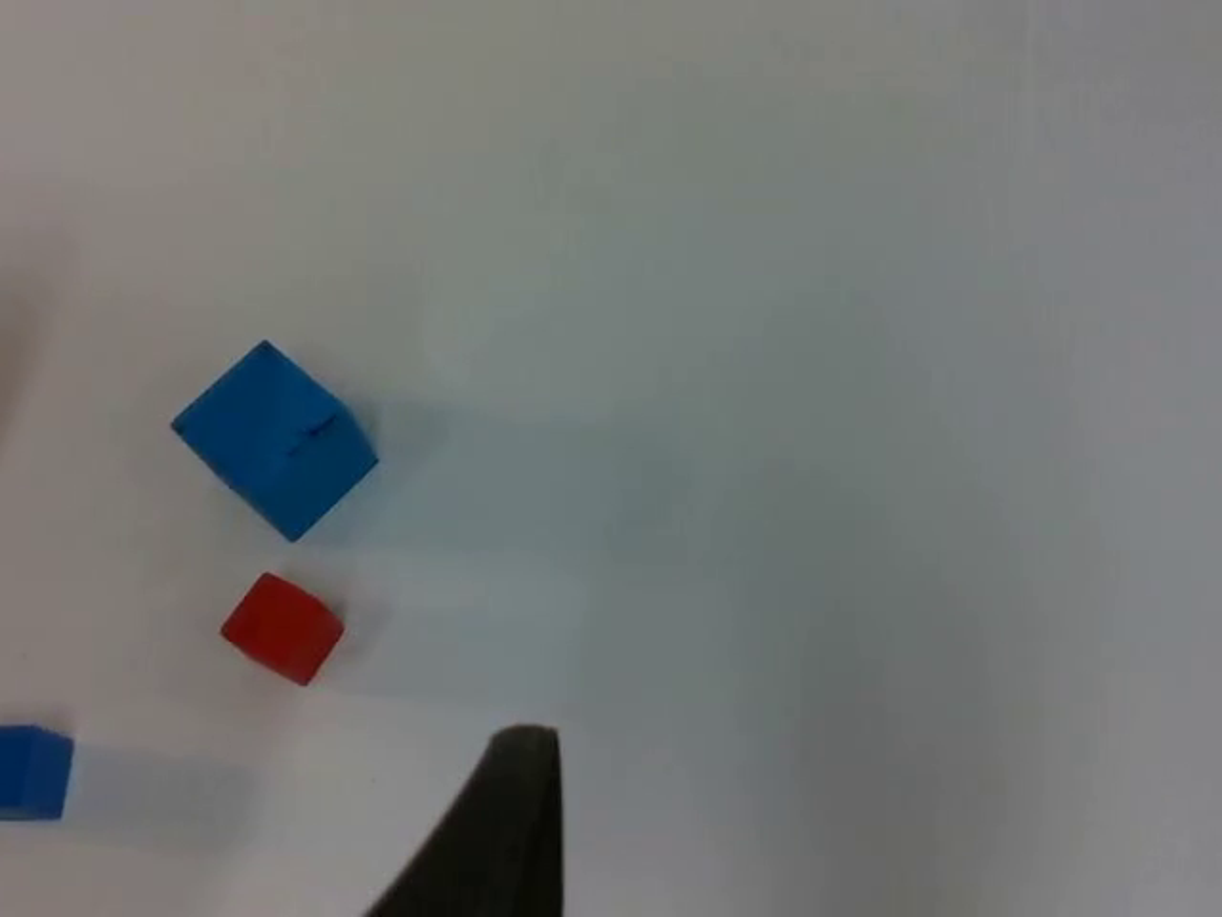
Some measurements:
Grasp planning: width of the red block at pixel (x=277, y=625)?
(1) 179mm
(2) 38mm
(3) 83mm
2
The small blue block at pixel (x=277, y=438) is how far from the camera?
(1) 219mm
(2) 440mm
2
The small blue block at pixel (x=277, y=438) width?
(1) 65mm
(2) 133mm
1
